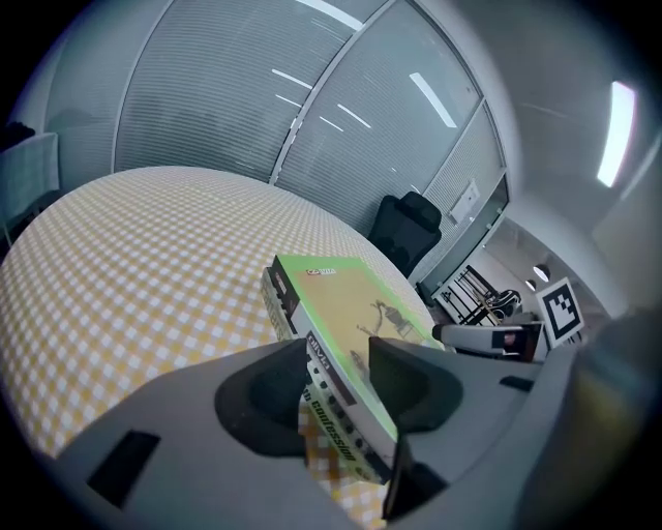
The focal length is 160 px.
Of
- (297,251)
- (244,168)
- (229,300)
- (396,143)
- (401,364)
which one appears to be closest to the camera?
(401,364)

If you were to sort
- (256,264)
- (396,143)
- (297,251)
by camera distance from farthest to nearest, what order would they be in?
(396,143)
(297,251)
(256,264)

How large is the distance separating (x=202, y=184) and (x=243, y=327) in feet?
1.485

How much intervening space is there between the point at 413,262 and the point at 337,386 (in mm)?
1160

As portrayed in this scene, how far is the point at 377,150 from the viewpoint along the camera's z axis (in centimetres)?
86.4

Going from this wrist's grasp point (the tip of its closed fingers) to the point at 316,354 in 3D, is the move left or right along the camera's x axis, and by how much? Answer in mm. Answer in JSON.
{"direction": "left", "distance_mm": 22}

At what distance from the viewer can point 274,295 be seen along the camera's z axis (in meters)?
0.166

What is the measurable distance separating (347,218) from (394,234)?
0.366 m

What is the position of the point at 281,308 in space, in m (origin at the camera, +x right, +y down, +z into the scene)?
(-0.052, 0.046, 0.154)

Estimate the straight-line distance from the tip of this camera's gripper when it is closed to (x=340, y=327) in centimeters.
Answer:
2.5

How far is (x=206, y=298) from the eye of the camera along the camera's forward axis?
0.150m

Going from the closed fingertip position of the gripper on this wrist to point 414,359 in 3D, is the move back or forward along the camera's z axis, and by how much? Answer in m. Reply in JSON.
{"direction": "back", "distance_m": 0.051}

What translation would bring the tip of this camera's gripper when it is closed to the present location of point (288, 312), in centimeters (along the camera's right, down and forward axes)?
(-5.3, -0.5, 4.1)

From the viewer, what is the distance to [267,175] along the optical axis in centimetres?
79.7

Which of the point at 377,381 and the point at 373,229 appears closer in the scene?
the point at 377,381

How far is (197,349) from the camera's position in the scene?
0.107m

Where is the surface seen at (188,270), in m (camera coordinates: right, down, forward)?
(-0.185, 0.008, 0.160)

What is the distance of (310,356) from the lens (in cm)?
12.6

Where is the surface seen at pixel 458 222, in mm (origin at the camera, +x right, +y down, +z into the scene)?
(1498, -500, 1529)

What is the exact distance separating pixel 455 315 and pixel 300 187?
3284 mm

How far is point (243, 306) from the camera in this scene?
170 mm

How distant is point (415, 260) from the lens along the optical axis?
1.082 metres

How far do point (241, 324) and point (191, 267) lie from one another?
0.106 m

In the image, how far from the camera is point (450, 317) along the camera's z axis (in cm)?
250.0

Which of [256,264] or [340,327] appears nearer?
[340,327]

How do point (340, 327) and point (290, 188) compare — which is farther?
point (290, 188)

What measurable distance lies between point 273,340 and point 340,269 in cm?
12.3
